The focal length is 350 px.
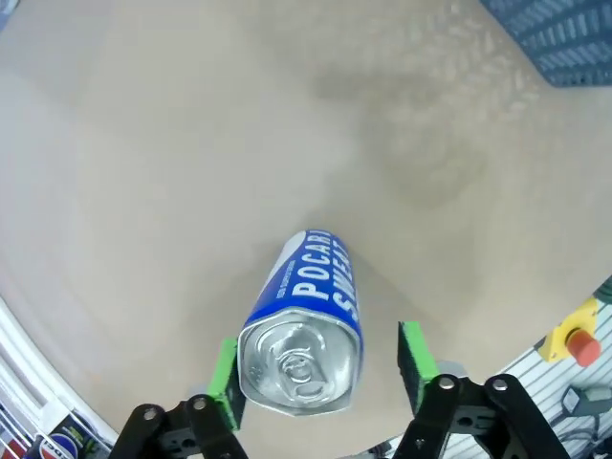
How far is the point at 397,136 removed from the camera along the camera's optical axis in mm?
220

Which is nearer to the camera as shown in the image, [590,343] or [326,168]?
[326,168]

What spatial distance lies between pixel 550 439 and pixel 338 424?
0.861 feet

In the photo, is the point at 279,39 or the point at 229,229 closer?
the point at 279,39

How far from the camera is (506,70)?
0.649ft

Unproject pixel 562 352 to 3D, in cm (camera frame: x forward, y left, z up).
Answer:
(33.6, -32.2, -14.8)

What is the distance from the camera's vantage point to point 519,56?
0.634 ft

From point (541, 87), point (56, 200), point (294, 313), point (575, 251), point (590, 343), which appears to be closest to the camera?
point (294, 313)

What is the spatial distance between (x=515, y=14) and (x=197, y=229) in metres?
0.27

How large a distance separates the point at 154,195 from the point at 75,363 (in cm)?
23.6

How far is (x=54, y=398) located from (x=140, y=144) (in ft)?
1.10

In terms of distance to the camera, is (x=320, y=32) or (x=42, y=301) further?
(x=42, y=301)

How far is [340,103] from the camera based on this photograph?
8.57 inches

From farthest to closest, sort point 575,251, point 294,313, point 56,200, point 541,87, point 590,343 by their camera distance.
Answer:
1. point 590,343
2. point 56,200
3. point 575,251
4. point 541,87
5. point 294,313

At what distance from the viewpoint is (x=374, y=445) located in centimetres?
29.9

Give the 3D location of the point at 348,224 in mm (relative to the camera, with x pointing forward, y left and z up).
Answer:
(240, -29, 7)

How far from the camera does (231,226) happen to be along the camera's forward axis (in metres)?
0.25

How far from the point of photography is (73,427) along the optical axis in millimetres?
295

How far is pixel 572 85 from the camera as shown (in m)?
0.17

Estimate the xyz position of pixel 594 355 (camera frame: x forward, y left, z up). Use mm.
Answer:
(286, -334, -140)

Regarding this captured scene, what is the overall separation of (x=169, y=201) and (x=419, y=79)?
0.20 metres

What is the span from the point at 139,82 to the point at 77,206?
120mm

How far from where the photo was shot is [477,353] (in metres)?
0.26
